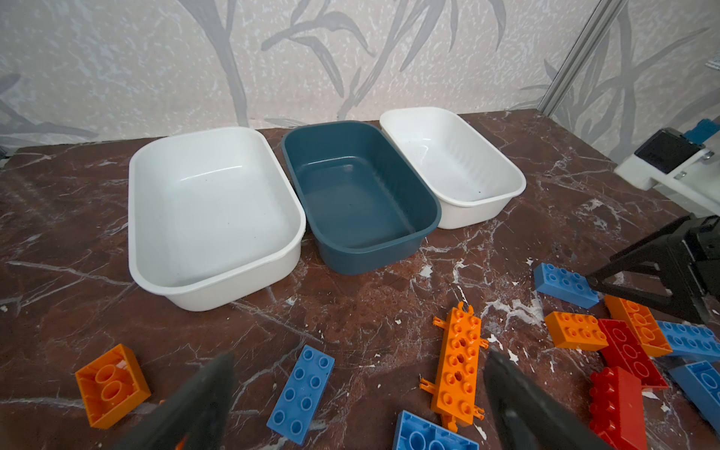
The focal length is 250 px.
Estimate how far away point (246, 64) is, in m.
0.451
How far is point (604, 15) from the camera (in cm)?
57.2
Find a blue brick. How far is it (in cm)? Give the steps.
Position in the image: (302, 393)
Endpoints: (285, 386), (319, 402)
Size in pixels = √((319 − 285)² + (402 − 386)²) = 38 px
True size ≈ 3.2 cm
Distance from the camera = focal length × true size ÷ size in pixels = 250 × 3.2 ÷ 38 = 21.1 cm
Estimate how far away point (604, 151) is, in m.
0.629
